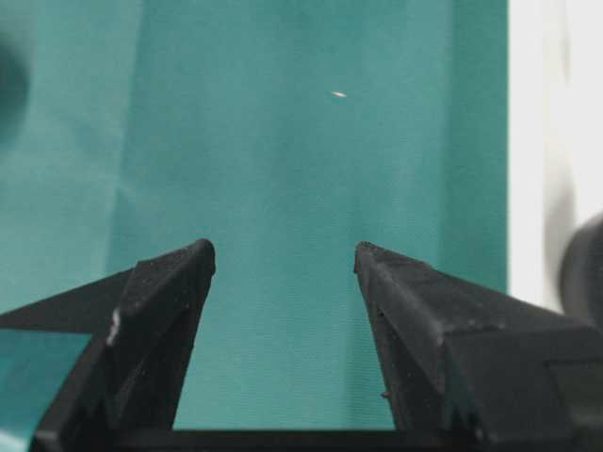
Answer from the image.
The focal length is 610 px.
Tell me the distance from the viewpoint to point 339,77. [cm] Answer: 25.5
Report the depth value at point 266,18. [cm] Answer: 25.8
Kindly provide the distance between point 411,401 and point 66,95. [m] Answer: 0.193
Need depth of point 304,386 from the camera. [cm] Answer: 22.9
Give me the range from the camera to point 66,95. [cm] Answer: 24.6
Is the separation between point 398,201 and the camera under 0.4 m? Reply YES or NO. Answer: YES.
